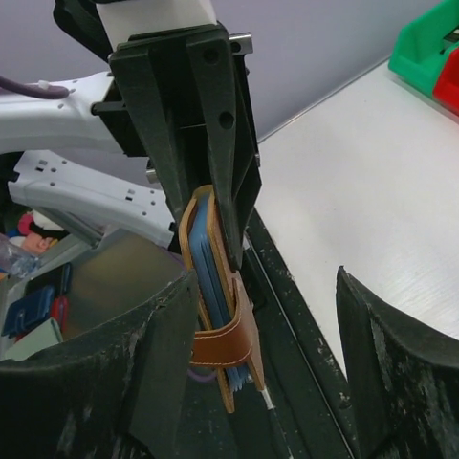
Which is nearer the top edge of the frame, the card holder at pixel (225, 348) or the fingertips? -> The fingertips
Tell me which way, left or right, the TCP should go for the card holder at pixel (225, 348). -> Left
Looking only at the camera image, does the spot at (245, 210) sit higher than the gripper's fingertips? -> Yes
